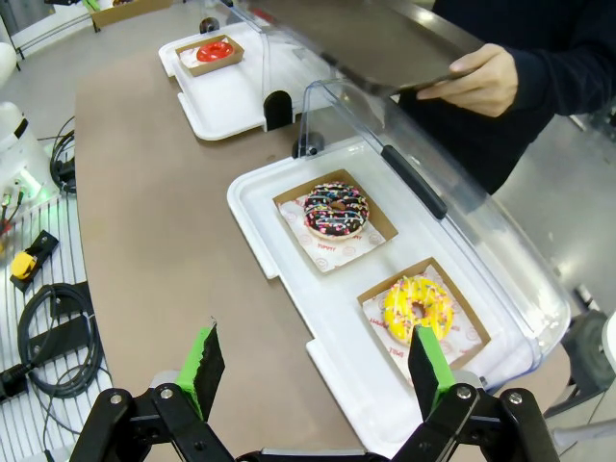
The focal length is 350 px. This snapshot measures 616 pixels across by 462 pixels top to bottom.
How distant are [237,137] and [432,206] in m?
0.43

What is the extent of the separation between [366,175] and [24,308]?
2.420ft

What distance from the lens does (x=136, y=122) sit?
0.64 meters

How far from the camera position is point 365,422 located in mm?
357

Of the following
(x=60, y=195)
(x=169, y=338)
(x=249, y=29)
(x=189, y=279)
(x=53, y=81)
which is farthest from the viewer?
(x=53, y=81)

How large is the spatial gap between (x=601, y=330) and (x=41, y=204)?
1.82 metres

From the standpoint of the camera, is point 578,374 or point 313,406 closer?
point 313,406

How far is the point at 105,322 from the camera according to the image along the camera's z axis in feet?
1.40

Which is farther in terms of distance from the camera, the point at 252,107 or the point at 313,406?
the point at 252,107

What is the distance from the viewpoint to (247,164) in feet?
1.92

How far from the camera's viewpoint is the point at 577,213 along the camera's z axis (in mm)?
1738

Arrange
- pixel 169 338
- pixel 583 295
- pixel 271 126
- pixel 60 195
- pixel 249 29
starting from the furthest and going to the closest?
1. pixel 583 295
2. pixel 249 29
3. pixel 60 195
4. pixel 271 126
5. pixel 169 338

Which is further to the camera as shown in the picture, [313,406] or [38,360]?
[38,360]

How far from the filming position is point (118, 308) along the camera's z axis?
43.8 cm

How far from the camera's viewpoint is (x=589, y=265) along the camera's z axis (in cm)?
156.1

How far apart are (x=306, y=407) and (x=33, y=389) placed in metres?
0.54

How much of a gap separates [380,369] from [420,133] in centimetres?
29.2

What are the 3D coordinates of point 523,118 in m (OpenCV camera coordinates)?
(0.354, -0.197, 0.474)

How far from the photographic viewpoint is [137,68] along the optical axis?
2.501ft

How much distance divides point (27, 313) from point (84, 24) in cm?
400.5

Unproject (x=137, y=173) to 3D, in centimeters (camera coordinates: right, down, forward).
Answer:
(-30.9, -11.7, 56.9)

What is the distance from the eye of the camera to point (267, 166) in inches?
21.45

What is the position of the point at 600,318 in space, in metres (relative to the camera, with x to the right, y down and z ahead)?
(1.102, 0.300, 0.957)
